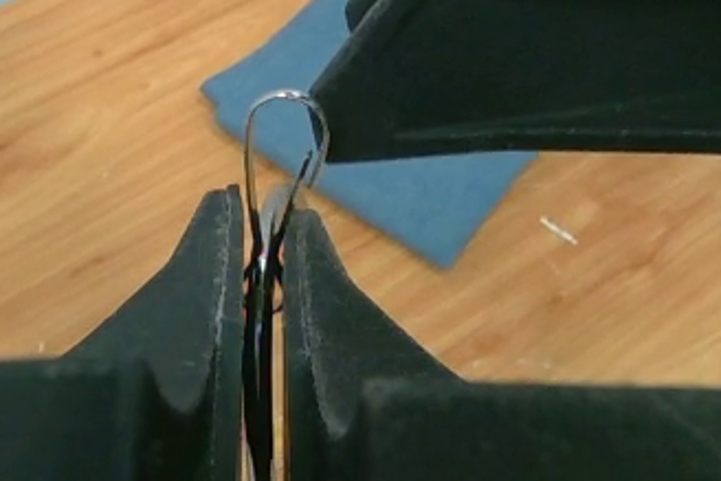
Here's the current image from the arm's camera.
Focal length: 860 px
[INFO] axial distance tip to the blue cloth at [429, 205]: 21.8 centimetres.
